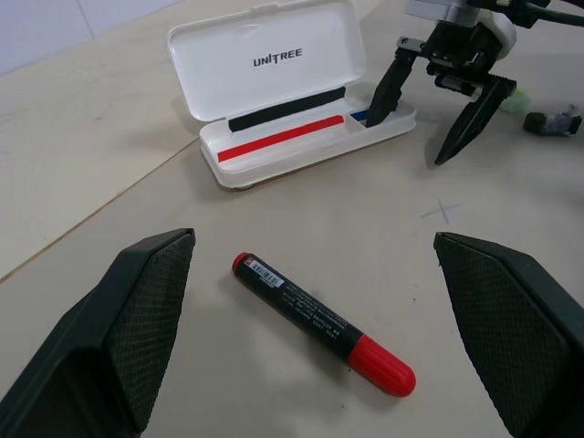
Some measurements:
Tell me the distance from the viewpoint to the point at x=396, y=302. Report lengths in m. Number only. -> 0.216
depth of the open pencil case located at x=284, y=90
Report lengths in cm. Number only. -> 35.5
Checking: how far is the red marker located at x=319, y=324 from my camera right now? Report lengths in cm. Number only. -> 19.2
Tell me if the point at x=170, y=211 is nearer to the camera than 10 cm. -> No.
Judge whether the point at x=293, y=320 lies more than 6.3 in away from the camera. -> Yes.
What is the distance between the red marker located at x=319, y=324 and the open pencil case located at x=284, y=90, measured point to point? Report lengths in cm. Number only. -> 24.6
